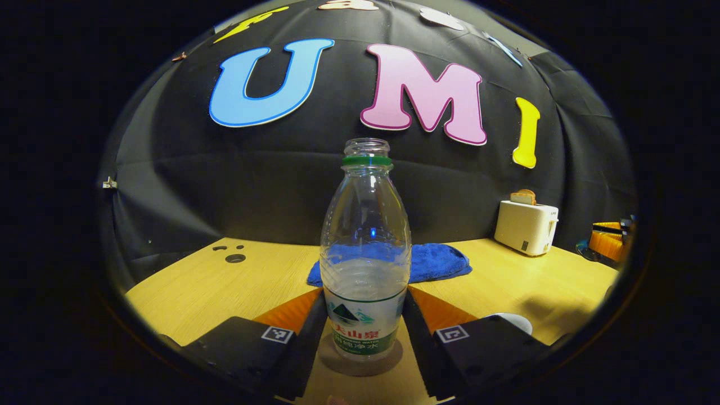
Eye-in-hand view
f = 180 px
range to pixel (462, 275)	0.31 m
pixel (412, 96) z-depth	0.32 m
distance pixel (457, 295) to pixel (462, 275)	0.08 m
farther from camera (pixel (504, 178) vs pixel (242, 282))	pixel (504, 178)
depth to pixel (457, 295)	0.25 m
far object pixel (269, 245) vs pixel (442, 147)	pixel (269, 245)
